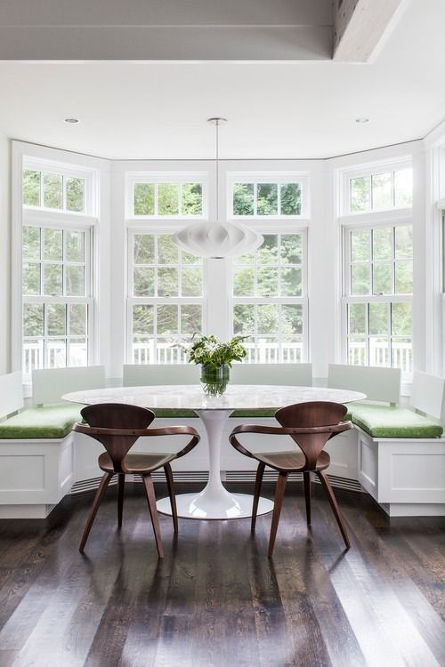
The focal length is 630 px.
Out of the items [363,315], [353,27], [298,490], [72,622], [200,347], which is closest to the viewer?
[72,622]

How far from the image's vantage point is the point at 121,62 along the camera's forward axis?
11.7ft

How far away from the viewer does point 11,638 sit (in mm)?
2432

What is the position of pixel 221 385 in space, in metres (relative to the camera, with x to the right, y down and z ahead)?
(-0.01, 0.33, 4.02)

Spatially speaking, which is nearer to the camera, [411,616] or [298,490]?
[411,616]

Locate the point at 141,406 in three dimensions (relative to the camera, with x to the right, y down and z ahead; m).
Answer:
(-0.45, 0.41, 3.50)

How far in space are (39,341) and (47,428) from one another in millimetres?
1499

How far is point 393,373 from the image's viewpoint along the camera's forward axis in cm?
503

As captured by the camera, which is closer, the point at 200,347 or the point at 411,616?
the point at 411,616

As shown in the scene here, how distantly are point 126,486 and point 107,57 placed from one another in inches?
119

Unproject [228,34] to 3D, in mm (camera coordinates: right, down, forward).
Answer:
(32, -1671, 3502)

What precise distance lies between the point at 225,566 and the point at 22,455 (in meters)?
1.62

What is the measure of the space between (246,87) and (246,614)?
9.97ft

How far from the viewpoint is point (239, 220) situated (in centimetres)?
577

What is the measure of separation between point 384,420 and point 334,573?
1.45m

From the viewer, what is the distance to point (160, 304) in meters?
5.80

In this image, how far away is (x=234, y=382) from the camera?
17.6 ft

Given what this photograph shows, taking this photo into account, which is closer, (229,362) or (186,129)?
(229,362)

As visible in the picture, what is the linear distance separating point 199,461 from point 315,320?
5.68ft

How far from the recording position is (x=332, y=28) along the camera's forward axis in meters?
3.47

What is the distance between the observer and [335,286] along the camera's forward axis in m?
5.64

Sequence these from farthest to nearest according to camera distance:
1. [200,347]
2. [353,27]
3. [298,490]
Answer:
[298,490]
[200,347]
[353,27]

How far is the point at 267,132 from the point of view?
4.90 metres
